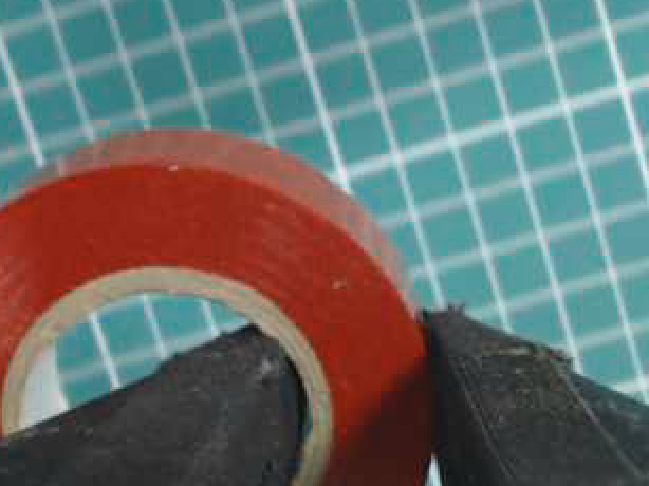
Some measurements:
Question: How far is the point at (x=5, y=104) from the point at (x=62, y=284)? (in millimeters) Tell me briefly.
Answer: Just about 105 mm.

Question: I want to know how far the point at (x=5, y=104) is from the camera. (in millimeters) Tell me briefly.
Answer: The camera is 236 mm from the point at (x=5, y=104).

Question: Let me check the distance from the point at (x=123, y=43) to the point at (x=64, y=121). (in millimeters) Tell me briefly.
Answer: Just about 17 mm.

